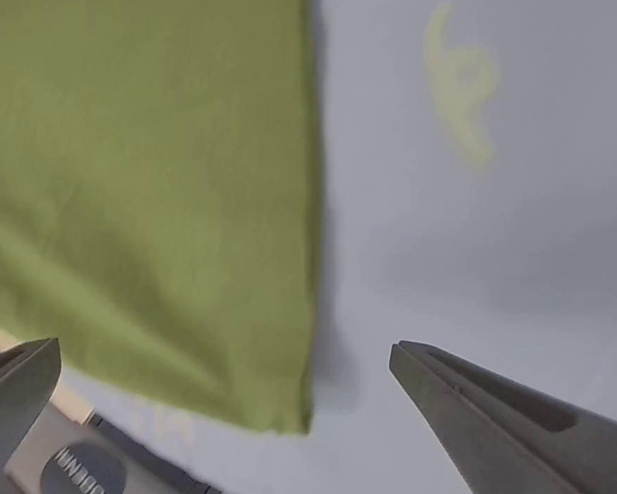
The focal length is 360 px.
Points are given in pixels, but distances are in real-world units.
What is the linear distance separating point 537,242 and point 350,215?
0.218ft

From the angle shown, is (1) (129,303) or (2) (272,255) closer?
(2) (272,255)

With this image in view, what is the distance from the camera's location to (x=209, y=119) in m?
0.147

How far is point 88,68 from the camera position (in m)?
0.160

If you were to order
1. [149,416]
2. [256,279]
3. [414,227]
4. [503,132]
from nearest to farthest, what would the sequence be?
1. [503,132]
2. [414,227]
3. [256,279]
4. [149,416]

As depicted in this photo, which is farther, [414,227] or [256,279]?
[256,279]

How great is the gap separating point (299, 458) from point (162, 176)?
0.520 feet

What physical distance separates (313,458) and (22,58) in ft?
1.001

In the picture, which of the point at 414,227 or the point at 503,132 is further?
the point at 414,227

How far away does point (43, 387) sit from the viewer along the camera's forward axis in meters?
0.075

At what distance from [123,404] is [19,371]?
0.193 m

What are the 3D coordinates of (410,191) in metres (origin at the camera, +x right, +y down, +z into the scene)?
(0.036, -0.019, 0.130)

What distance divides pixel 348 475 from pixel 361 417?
3.8cm

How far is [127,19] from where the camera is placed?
146 mm

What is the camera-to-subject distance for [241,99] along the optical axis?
141 millimetres

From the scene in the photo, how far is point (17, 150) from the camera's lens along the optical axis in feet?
0.645

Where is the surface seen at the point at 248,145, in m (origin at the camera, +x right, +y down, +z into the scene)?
(-0.024, -0.042, 0.145)

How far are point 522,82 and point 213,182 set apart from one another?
124 millimetres

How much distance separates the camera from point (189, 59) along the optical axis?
0.142 metres

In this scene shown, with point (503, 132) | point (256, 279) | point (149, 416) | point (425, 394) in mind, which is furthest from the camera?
point (149, 416)

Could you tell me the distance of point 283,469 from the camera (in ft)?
0.613

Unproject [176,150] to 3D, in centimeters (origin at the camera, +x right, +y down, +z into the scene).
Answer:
(-6.1, -4.4, 15.5)

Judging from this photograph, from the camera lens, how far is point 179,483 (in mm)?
286
